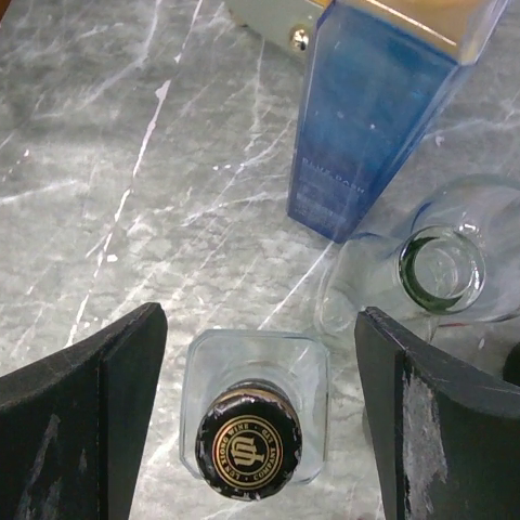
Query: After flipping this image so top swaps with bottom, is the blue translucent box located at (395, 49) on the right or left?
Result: right
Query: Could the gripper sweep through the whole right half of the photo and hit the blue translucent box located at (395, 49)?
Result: yes
